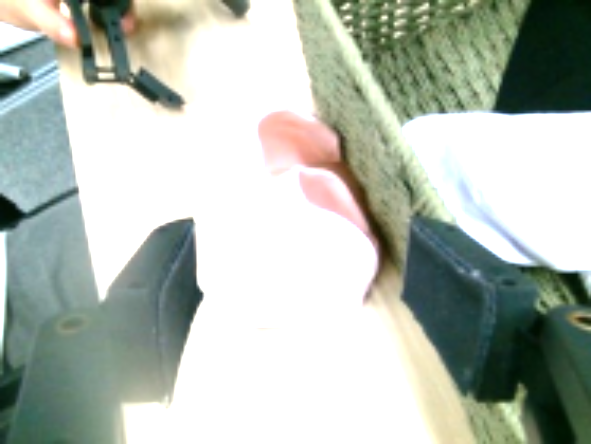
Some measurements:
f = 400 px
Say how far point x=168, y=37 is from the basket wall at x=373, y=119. My estimate is 25.9 centimeters.
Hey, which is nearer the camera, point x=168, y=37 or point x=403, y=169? Point x=403, y=169 is nearer the lens.
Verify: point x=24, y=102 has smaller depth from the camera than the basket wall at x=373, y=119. no
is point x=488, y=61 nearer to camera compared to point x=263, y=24 yes
